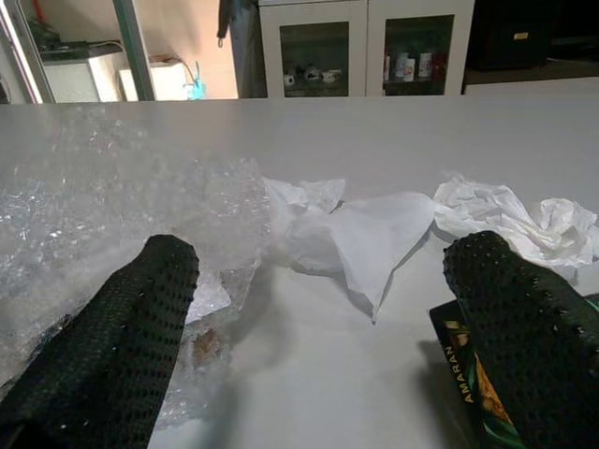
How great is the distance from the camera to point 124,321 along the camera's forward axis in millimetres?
63

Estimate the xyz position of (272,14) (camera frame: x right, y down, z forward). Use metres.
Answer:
(-0.079, -0.599, 1.106)

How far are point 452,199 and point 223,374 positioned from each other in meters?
0.168

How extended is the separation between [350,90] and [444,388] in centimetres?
118.4

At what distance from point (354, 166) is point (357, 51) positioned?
3.131ft

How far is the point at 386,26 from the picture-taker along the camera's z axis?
3.728 ft

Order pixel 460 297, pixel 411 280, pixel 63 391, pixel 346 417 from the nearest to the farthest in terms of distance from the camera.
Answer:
pixel 63 391 < pixel 460 297 < pixel 346 417 < pixel 411 280

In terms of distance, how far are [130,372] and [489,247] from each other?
7.9cm

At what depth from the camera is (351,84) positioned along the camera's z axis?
3.981ft

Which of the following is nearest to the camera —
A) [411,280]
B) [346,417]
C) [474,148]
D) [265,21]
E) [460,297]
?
[460,297]

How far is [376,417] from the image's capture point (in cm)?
13.5

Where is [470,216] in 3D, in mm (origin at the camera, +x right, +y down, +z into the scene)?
(99, -2, 221)

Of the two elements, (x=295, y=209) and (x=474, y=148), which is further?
(x=474, y=148)

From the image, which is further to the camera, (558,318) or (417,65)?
(417,65)

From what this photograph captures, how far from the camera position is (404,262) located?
0.212 m

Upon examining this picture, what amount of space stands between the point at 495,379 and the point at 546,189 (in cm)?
24.9

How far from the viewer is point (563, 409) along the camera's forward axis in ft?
0.204

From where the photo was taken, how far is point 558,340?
6.3 cm

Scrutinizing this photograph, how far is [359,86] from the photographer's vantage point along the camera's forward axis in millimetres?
1215

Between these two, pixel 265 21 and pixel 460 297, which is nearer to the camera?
pixel 460 297

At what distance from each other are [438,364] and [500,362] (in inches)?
3.25

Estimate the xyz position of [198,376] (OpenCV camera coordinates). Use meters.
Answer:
(-0.040, 0.062, 0.150)

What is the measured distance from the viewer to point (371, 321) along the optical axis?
0.177 meters
